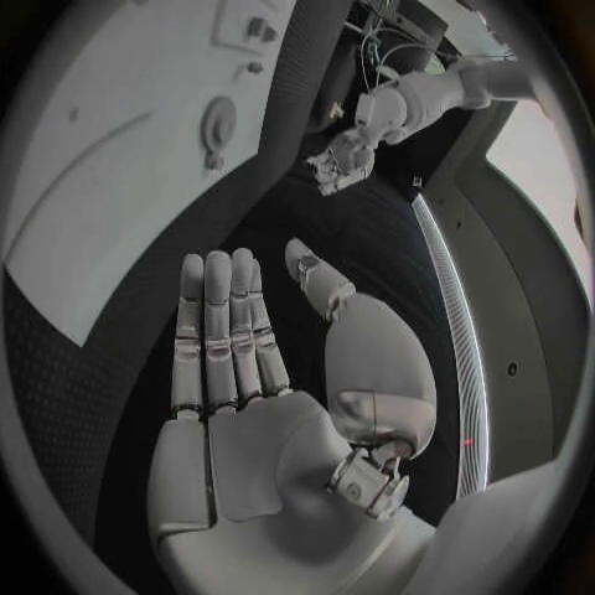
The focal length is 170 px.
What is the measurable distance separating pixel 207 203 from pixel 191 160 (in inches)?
3.15

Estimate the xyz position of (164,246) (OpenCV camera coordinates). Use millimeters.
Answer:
(-166, -52, 172)

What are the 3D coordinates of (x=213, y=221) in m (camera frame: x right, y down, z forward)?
(-0.142, -0.108, 0.268)

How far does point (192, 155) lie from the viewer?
0.476 feet

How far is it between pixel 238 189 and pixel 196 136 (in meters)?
0.166

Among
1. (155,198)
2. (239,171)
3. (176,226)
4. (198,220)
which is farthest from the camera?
(239,171)

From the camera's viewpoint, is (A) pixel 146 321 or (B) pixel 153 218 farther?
(A) pixel 146 321

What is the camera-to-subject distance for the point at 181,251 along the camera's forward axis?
213 millimetres

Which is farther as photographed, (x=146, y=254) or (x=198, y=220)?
(x=198, y=220)

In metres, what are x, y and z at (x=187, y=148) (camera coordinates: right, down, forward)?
(-0.115, -0.130, 0.132)

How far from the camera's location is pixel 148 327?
0.626ft

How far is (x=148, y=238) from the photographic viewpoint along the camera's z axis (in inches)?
5.44

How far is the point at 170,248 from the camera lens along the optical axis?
186 mm

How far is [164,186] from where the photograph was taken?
128 mm

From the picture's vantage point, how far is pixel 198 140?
141 mm

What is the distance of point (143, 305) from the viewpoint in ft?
0.553

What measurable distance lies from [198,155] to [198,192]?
0.148 ft

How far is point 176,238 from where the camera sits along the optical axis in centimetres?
19.1

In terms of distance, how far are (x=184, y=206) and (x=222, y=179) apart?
0.083 meters

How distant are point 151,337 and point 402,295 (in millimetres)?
1185

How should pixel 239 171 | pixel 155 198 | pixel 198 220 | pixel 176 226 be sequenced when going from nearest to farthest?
pixel 155 198 < pixel 176 226 < pixel 198 220 < pixel 239 171

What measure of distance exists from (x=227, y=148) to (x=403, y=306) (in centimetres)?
110.6
